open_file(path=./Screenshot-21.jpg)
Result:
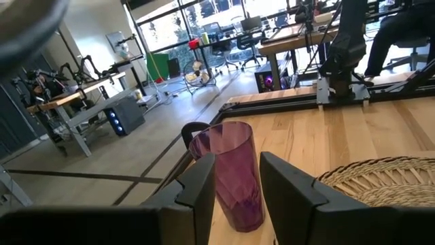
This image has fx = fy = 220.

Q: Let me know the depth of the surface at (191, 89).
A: 4.57 metres
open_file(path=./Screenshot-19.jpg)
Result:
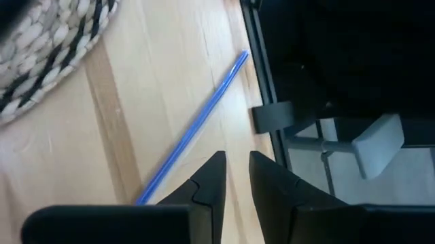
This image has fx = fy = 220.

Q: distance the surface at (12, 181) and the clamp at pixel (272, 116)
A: 0.19 metres
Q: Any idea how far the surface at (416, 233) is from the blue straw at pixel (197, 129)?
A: 0.14 metres
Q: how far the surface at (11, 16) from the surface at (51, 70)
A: 0.03 metres
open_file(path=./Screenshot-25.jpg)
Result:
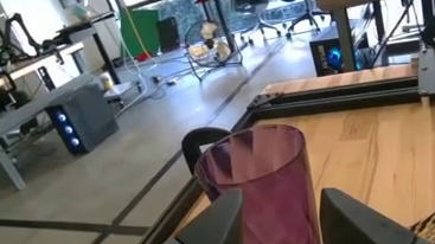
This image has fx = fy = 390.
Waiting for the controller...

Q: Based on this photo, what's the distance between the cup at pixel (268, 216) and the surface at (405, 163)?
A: 0.29 metres
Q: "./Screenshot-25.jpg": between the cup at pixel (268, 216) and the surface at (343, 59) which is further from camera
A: the surface at (343, 59)
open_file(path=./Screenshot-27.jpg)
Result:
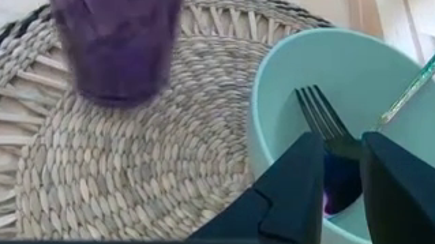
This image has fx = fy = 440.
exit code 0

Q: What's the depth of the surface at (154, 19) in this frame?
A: 0.25 metres
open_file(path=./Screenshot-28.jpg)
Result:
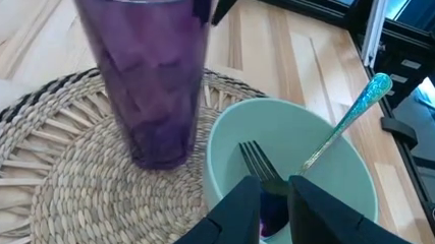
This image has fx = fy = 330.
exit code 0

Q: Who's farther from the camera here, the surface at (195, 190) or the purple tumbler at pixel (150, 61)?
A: the surface at (195, 190)
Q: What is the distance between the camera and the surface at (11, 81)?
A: 0.34 metres
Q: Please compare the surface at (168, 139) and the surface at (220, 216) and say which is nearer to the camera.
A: the surface at (220, 216)
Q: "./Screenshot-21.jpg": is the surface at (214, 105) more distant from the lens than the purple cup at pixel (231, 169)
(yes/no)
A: yes
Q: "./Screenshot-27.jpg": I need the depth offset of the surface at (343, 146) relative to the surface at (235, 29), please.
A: -0.09 metres
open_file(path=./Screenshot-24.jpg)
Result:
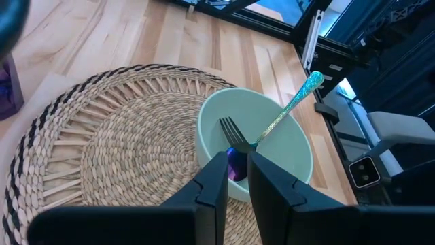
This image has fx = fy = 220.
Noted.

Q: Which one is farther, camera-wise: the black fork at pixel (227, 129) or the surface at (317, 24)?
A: the surface at (317, 24)
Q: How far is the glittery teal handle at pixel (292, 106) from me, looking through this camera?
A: 0.31 metres
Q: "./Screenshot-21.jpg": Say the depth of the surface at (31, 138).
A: 4.01 metres
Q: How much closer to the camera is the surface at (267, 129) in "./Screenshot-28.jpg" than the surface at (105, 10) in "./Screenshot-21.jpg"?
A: 4.13 metres
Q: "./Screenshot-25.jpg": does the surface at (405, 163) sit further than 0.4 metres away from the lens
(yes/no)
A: yes
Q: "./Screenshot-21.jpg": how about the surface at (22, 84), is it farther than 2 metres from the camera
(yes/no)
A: yes
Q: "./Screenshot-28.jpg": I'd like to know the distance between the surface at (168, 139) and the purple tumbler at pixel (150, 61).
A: 0.08 metres
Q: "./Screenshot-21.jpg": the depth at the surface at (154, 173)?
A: 2.12 metres
